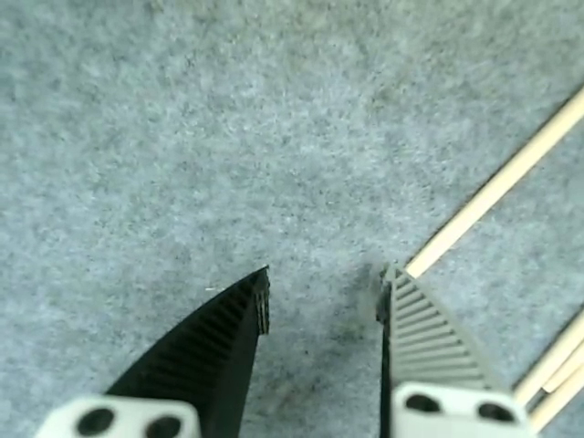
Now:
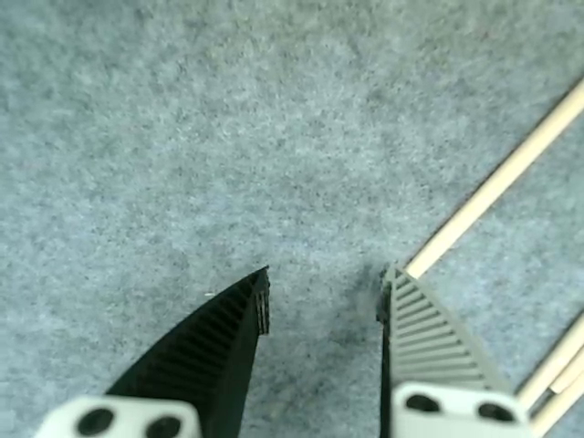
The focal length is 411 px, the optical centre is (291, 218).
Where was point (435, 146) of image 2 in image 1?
[438, 148]
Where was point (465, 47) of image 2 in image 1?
[471, 51]
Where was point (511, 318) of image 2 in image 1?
[507, 319]
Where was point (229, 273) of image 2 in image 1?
[230, 268]
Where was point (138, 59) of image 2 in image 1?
[147, 53]
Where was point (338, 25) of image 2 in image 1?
[346, 24]
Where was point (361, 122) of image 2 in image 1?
[366, 122]
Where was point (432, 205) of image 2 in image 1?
[433, 206]
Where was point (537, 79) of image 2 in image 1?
[540, 85]
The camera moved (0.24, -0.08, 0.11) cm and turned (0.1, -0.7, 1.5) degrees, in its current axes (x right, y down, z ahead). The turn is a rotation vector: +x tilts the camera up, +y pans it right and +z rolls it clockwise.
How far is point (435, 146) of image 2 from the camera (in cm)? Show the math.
Same point in image 1: (438, 148)
Lens distortion: small
Without the rotation = (438, 148) rotated by (-0.1, 0.7, -1.5) degrees = (442, 145)
Parallax in x = 442 - 435 = 7 px, too small to triangulate
Estimated depth ~ 11.7 cm
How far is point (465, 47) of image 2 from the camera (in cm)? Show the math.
Same point in image 1: (471, 51)
Lens distortion: small
Without the rotation = (471, 51) rotated by (-0.1, 0.7, -1.5) degrees = (472, 46)
Parallax in x = 472 - 465 = 7 px, too small to triangulate
Estimated depth ~ 10.8 cm
